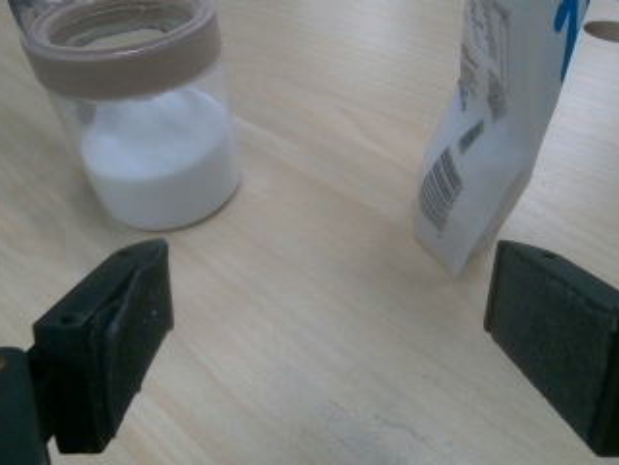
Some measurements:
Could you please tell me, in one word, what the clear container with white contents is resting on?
Table
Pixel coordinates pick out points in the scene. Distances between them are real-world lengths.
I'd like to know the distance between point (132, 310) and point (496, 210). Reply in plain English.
It's about 0.131 m.
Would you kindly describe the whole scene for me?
A light wood-grain surface holds a clear container with a beige-grey rim, partly filled with something white, on the left. A white packet with a barcode and some blue printing stands on the right. Two dark gripper fingers reach in from the lower left and lower right.
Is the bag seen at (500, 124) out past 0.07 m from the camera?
Yes.
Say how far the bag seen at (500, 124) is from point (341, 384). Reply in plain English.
They're about 0.111 m apart.
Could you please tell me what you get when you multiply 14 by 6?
Multiplying 14 by 6 gives 84.
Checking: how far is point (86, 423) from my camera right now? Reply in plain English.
0.064 m or so.
